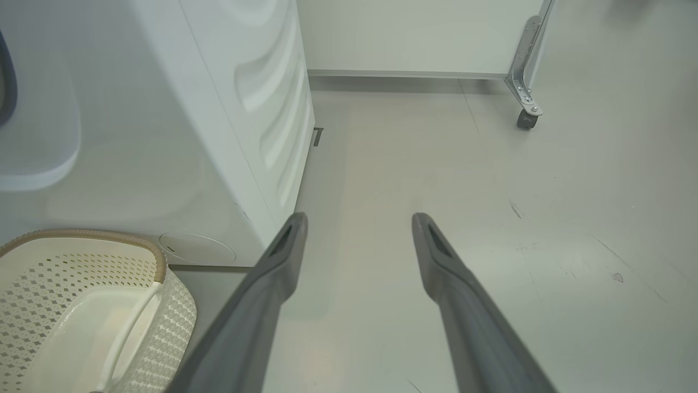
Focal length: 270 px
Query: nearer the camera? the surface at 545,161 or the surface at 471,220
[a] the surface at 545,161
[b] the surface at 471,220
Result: [b]
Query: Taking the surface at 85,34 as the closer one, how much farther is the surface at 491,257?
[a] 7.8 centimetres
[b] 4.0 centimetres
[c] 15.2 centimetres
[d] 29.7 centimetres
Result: [d]
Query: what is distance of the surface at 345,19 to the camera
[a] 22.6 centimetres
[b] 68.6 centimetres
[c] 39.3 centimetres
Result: [b]
